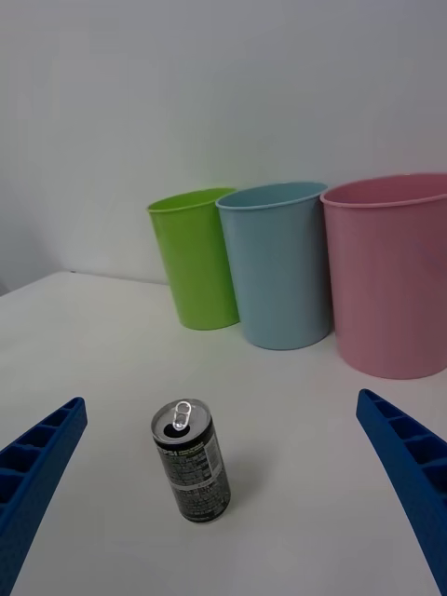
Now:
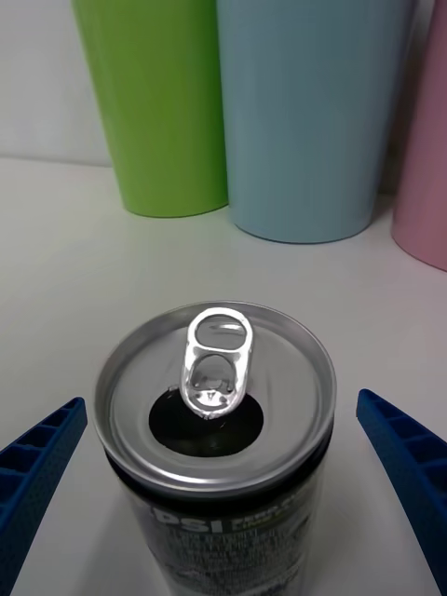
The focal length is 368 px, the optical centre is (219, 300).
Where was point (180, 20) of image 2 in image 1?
[204, 232]
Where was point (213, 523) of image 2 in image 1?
[175, 453]
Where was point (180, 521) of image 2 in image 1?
[168, 453]
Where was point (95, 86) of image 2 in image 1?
[161, 259]
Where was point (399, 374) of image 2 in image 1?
[301, 429]
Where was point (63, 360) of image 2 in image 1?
[141, 418]
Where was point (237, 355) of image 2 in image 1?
[187, 414]
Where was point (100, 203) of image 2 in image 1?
[164, 317]
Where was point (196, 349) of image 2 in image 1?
[176, 412]
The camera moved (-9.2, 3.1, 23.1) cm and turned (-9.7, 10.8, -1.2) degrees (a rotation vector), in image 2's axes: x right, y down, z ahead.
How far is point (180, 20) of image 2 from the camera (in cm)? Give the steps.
Match in image 1: (204, 232)
Lens distortion: too large to triangulate
Depth by eye ~ 30.2 cm
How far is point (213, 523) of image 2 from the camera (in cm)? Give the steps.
Match in image 1: (175, 453)
Lens distortion: small
With the camera's turn undone = (175, 453) rotated by (9.7, -10.8, 1.2) degrees = (104, 387)
Shift in y = 387 - 523 = -136 px
Pixels from centre = 387 - 300 = 87 px
Depth = (focal length * move down - pixels from centre * move ahead) / shift = (368 * 3.1 - 87 * 23.1) / (-136) = (1140.8 - 2009.7) / (-136) = -868.9 / (-136) = 6.4 cm
